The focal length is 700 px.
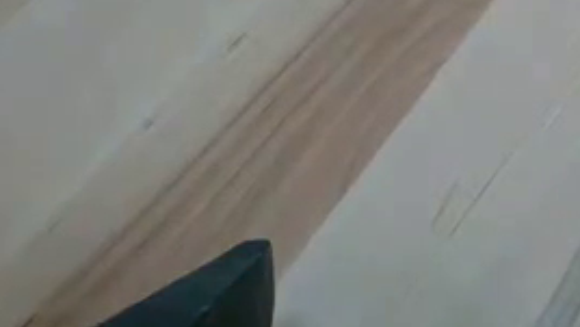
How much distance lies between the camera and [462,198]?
131mm

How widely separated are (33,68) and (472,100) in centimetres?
9.2

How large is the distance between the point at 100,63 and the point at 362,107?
0.056 m

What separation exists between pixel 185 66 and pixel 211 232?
39 millimetres

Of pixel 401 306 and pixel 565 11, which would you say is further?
pixel 565 11

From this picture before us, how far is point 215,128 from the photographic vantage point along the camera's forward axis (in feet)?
0.472

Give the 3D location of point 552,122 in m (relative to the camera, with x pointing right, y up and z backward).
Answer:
(0.054, 0.008, -0.136)

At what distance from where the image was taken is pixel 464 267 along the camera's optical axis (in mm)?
125

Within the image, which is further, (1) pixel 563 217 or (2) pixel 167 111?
(2) pixel 167 111

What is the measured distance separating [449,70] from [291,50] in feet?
0.111

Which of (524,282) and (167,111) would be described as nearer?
(524,282)

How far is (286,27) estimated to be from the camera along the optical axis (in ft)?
0.505

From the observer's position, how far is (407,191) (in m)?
0.133

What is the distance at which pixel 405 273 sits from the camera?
125mm

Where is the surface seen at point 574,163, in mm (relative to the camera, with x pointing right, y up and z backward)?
(56, 0, -132)

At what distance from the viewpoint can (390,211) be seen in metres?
0.131

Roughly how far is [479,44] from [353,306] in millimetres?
63

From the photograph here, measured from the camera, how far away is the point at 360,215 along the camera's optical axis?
0.132 metres

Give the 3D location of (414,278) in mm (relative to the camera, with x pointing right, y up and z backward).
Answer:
(23, -21, -125)

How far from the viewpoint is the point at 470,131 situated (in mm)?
138

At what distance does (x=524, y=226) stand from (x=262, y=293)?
0.054 m
